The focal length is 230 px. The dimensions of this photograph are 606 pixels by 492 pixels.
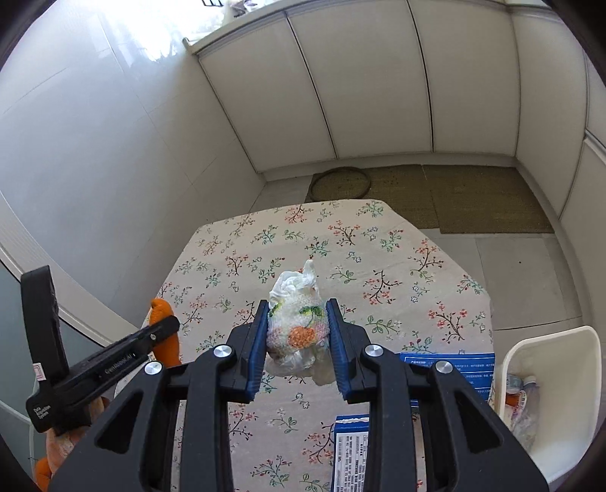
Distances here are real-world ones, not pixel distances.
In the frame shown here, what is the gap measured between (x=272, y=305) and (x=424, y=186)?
853 mm

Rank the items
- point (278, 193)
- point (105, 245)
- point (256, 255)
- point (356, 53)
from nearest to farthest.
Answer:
point (256, 255) < point (105, 245) < point (356, 53) < point (278, 193)

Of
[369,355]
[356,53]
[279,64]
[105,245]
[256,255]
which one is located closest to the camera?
[369,355]

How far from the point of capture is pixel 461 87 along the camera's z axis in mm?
499

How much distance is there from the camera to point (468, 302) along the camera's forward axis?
0.241 meters

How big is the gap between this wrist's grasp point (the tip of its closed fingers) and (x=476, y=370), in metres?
0.194

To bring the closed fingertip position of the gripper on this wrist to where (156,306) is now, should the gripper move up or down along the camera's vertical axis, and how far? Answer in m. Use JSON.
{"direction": "down", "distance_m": 0.020}

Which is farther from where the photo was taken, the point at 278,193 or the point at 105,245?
the point at 278,193

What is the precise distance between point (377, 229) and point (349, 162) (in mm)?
661

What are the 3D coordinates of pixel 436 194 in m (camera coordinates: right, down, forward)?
(0.499, -0.200, 0.716)

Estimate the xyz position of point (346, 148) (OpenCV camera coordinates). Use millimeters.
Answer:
(194, -408, 862)

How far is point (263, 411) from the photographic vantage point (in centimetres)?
24.0

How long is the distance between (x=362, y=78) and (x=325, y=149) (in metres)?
0.343

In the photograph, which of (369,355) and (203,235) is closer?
(369,355)

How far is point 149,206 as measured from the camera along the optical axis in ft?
1.861

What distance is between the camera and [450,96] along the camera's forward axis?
1.797ft

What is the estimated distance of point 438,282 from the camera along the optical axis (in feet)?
0.925

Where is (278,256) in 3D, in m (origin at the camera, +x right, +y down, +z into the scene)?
(-0.032, 0.010, 0.391)

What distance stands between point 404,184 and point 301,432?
0.852 meters

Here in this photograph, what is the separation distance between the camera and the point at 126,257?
0.500 meters

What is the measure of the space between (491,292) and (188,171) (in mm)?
988

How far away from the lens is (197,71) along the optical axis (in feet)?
2.148

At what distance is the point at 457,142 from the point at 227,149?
3.058 feet

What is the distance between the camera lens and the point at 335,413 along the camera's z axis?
215mm

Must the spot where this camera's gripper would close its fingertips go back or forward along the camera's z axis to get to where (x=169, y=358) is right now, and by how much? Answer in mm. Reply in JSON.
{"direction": "forward", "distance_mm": 54}

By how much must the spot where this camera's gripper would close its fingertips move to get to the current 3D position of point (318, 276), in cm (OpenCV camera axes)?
(2.9, 0.3, 21.5)
